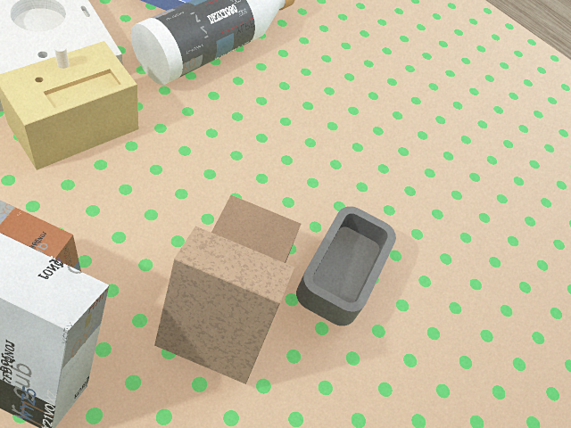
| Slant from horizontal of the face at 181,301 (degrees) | 73 |
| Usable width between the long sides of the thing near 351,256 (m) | 0.039 |
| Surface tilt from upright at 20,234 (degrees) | 90 |
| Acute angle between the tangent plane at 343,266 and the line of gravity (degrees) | 90 |
